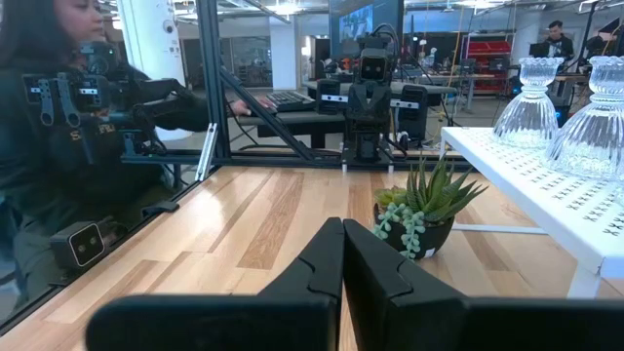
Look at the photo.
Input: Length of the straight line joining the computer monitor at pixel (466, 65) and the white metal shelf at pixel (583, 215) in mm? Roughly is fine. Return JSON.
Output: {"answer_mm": 4304}
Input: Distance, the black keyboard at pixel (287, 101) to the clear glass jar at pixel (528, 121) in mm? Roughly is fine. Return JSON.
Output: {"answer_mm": 949}
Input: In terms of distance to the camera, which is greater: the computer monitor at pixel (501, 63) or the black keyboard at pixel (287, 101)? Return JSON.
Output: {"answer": "computer monitor"}
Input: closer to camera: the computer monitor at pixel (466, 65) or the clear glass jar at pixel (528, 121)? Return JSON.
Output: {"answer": "clear glass jar"}
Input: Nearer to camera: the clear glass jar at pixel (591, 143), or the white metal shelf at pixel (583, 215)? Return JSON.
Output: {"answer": "white metal shelf"}
